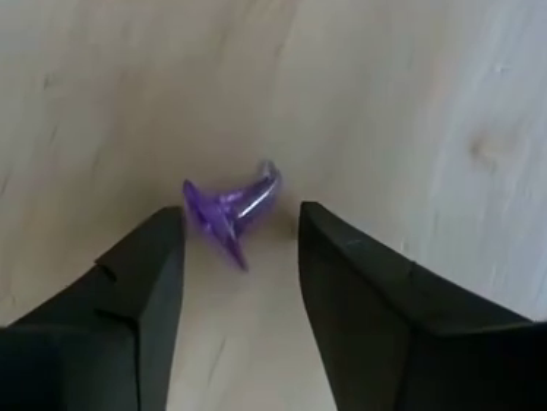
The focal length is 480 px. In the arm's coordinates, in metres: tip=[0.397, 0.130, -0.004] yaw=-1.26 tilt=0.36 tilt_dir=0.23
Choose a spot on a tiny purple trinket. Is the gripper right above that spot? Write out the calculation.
Tiny purple trinket: pixel (233, 211)
Spot straight below the gripper: (250, 230)
Gap right in the image ≈ -0.005 m
Gap up in the image ≈ 0.005 m
Image right, in the arm's axes = (cos(yaw), sin(yaw)) = (cos(-1.26), sin(-1.26)) = (0.306, -0.952)
Image up, in the arm's axes = (-sin(yaw), cos(yaw)) = (0.952, 0.306)
Move = gap right × image right + gap up × image up = -0.005 × (0.306, -0.952) + 0.005 × (0.952, 0.306) = (0.003, 0.006) m
New position = tip + move = (0.397, 0.130) + (0.003, 0.006) = (0.400, 0.136) m
Length of the move = √(0.003² + 0.006²) = 0.007 m
Lined up (within 0.02 m)? 0.007 < 0.02, so yes
